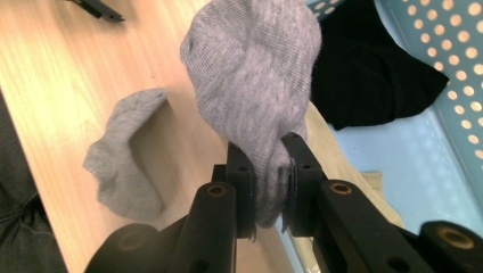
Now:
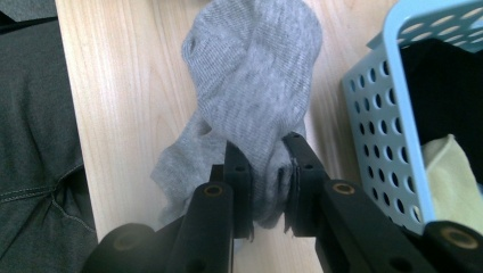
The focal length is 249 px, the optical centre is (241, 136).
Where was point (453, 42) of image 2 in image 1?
hidden
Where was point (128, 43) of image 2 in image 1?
[51, 70]
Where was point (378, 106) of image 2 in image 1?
hidden
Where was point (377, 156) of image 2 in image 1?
hidden
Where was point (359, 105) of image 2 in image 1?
hidden
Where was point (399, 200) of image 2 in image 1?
hidden
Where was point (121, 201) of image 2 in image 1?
[67, 193]
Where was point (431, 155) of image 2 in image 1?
hidden
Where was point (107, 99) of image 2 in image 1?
[42, 116]
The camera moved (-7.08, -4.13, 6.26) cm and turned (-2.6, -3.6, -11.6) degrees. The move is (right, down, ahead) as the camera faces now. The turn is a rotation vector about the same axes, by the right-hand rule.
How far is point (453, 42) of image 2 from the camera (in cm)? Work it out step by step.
Match in image 1: hidden, so can't triangulate
Estimated depth ≈ 16.2 cm
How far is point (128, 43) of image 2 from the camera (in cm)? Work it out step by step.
Match in image 1: (51, 70)
Lens distortion: small
With the camera's turn undone = (51, 70) rotated by (2.6, 3.6, 11.6) degrees = (89, 26)
Disparity in x = 89 - 128 = -39 px
Pixels from centre = 89 - 241 = -152 px
Depth = (focal length · move right - pixels from centre · move ahead) / disparity = (249 · (-7.08) - (-152) · 6.26) / (-39) = (-1762.92 - (-951.52)) / (-39) = -811.4 / (-39) = 20.8 cm
